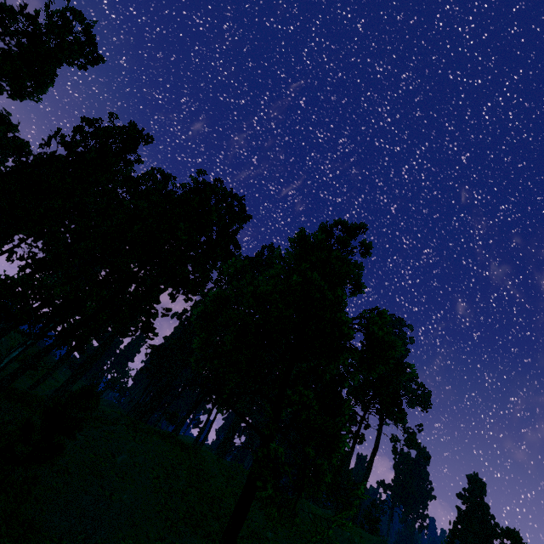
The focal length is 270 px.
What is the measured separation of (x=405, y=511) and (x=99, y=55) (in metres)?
124

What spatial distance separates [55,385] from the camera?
57.8 meters

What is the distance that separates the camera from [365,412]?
46.0 m

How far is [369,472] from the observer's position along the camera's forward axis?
206 feet

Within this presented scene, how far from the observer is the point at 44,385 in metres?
52.7

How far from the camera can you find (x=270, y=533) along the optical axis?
2481 cm

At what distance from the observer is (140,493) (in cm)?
1947

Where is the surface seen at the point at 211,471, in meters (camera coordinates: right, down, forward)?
(-6.22, 20.40, 27.84)

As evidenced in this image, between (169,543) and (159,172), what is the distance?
153 ft

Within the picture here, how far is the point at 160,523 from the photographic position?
18875 mm

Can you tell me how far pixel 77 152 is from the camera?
27.5 metres

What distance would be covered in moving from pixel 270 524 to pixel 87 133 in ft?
125

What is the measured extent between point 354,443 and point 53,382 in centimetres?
6368

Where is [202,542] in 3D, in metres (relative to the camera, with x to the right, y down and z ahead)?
(-4.82, 18.82, 18.91)

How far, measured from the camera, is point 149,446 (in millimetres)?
23734

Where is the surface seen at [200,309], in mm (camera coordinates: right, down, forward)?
(-3053, 1608, 11562)
